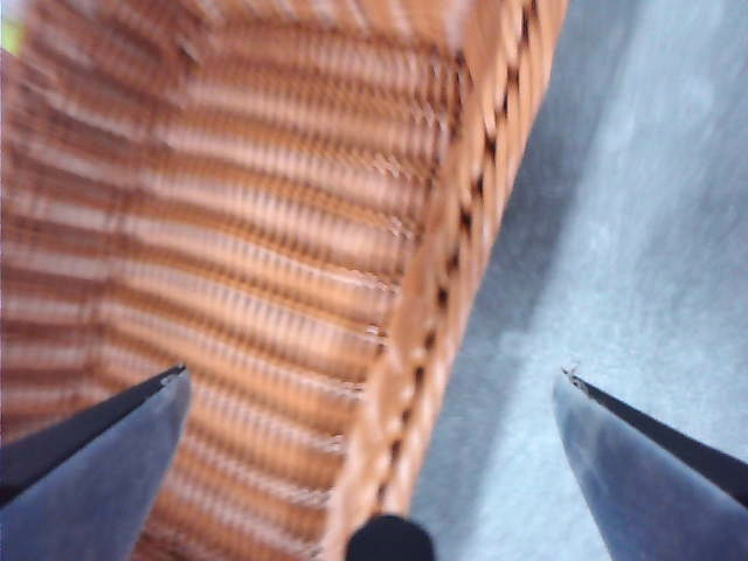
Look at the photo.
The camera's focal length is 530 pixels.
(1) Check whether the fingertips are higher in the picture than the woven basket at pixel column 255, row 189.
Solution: no
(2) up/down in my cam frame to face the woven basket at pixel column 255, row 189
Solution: up
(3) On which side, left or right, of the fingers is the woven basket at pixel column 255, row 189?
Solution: left
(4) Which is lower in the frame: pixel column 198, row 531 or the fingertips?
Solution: pixel column 198, row 531
